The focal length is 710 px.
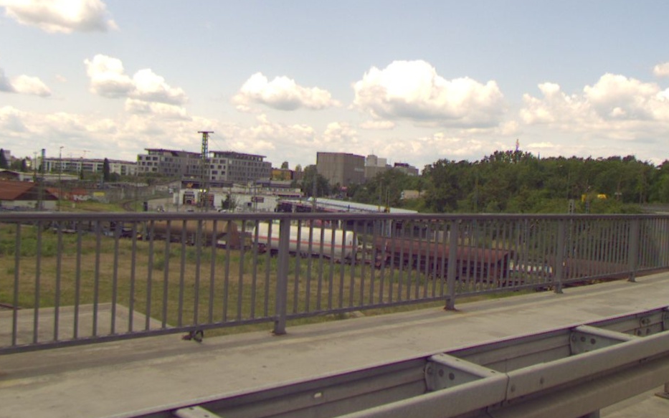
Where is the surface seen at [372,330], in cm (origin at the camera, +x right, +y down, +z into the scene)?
(245, 757, 4664)

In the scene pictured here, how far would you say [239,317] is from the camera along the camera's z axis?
47.2 meters

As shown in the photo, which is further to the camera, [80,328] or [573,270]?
[80,328]

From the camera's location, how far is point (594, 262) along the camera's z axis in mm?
9890

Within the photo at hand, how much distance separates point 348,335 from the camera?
4378 centimetres

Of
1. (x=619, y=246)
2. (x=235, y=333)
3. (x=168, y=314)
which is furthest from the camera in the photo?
(x=168, y=314)

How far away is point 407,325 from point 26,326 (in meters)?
24.3

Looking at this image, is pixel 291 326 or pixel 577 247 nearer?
pixel 577 247

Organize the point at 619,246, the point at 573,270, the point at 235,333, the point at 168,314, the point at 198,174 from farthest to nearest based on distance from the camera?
the point at 198,174, the point at 168,314, the point at 235,333, the point at 619,246, the point at 573,270

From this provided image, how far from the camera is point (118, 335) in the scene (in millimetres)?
42636

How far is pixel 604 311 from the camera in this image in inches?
316

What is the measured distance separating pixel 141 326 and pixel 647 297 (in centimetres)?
3883

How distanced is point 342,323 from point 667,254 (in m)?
37.2

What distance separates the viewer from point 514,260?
8510mm

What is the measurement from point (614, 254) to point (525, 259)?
7.91ft

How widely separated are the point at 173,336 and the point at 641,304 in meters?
37.1

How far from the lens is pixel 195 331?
43.3 m

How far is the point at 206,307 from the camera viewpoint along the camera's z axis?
50634 millimetres

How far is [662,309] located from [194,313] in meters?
41.4

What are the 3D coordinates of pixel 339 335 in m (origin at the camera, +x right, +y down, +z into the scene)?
(0.27, 7.47, 43.88)

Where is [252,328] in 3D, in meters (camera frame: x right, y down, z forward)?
(-5.13, 7.10, 44.13)

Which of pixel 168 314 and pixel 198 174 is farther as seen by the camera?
pixel 198 174

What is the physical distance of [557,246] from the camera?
9129 mm
